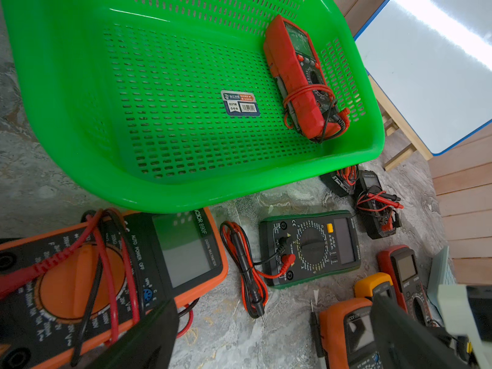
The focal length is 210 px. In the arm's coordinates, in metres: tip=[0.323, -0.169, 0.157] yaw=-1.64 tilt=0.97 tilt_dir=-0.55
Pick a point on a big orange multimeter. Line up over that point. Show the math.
Big orange multimeter: pixel (30, 323)
Going straight down, the gripper lands at: (210, 290)
Error right in the picture: about -0.099 m
Error up in the picture: about -0.012 m
Picture right, in the arm's axes = (cos(yaw), sin(yaw)) = (cos(-1.64), sin(-1.64)) = (-0.069, -0.998)
Picture up, in the arm's axes = (-sin(yaw), cos(yaw)) = (0.998, -0.069)
Move = error right * picture right + error up * picture up = -0.099 * (-0.069, -0.998) + (-0.012) * (0.998, -0.069) = (-0.005, 0.100) m
New position = tip + move = (0.323, -0.169) + (-0.005, 0.100) = (0.318, -0.069) m
Length of the move = sqrt((-0.005)^2 + 0.100^2) = 0.100 m
Lined up before moving (within 0.02 m)? 0.100 >= 0.02, so no
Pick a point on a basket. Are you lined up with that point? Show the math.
Basket: pixel (126, 68)
Going straight down, the gripper lands at: (210, 290)
Error right in the picture: about -0.097 m
Error up in the picture: about 0.202 m
Picture right, in the arm's axes = (cos(yaw), sin(yaw)) = (cos(-1.64), sin(-1.64)) = (-0.069, -0.998)
Picture up, in the arm's axes = (-sin(yaw), cos(yaw)) = (0.998, -0.069)
Move = error right * picture right + error up * picture up = -0.097 * (-0.069, -0.998) + 0.202 * (0.998, -0.069) = (0.208, 0.083) m
New position = tip + move = (0.323, -0.169) + (0.208, 0.083) = (0.531, -0.086) m
Length of the move = sqrt(0.208^2 + 0.083^2) = 0.224 m
Lined up (within 0.02 m)? 0.224 >= 0.02, so no
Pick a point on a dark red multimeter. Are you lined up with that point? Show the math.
Dark red multimeter: pixel (397, 263)
Going straight down, the gripper lands at: (210, 290)
Error right in the picture: about 0.322 m
Error up in the picture: about 0.022 m
Picture right, in the arm's axes = (cos(yaw), sin(yaw)) = (cos(-1.64), sin(-1.64)) = (-0.069, -0.998)
Picture up, in the arm's axes = (-sin(yaw), cos(yaw)) = (0.998, -0.069)
Move = error right * picture right + error up * picture up = 0.322 * (-0.069, -0.998) + 0.022 * (0.998, -0.069) = (0.000, -0.323) m
New position = tip + move = (0.323, -0.169) + (0.000, -0.323) = (0.323, -0.492) m
Length of the move = sqrt(0.000^2 + (-0.323)^2) = 0.323 m
Lined up (within 0.02 m)? 0.323 >= 0.02, so no
